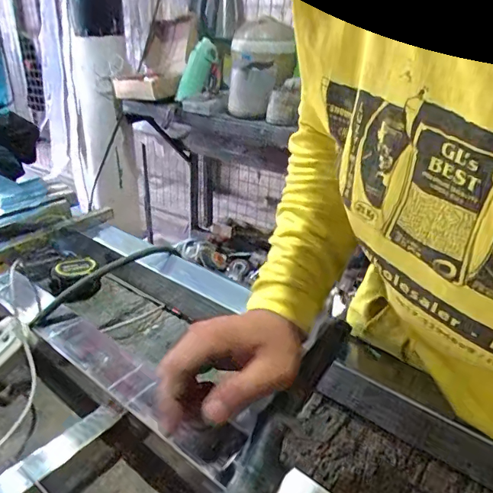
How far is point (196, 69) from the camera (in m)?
1.532
